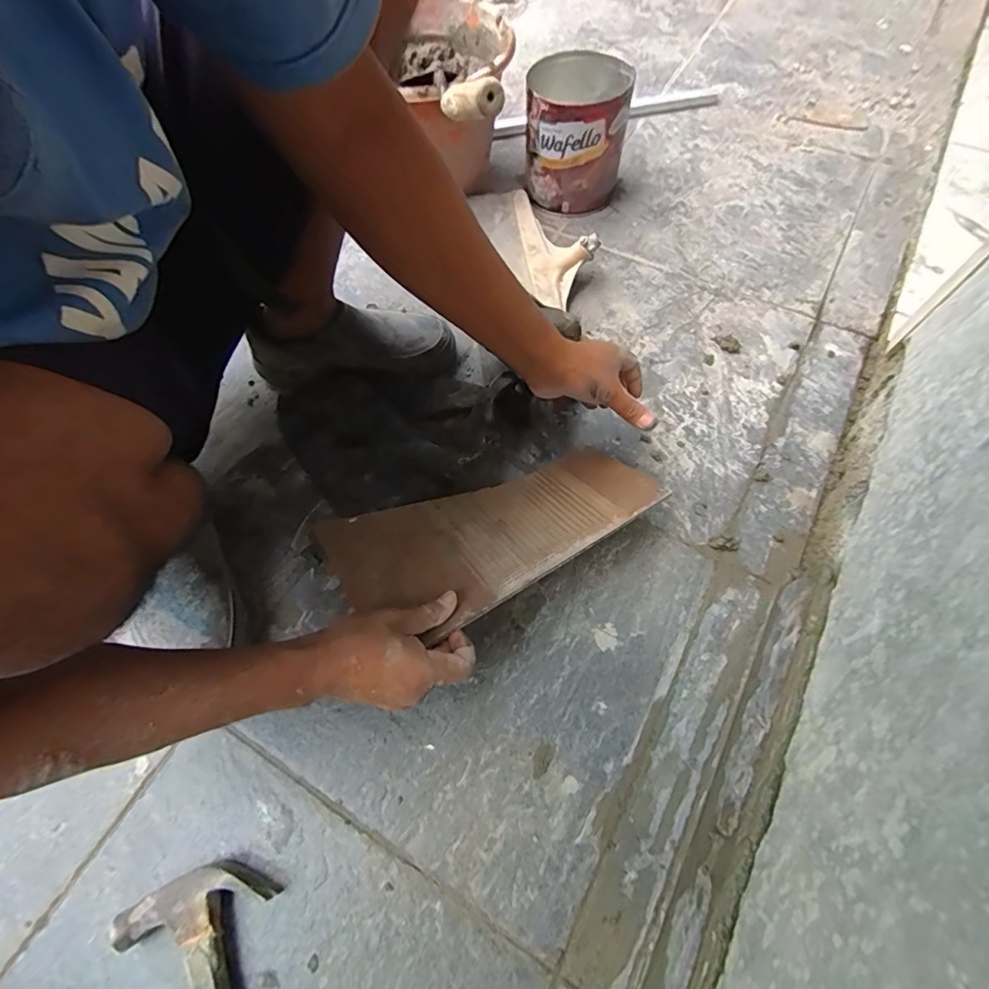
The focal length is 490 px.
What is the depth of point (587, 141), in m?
0.69
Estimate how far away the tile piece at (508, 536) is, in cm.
51.7
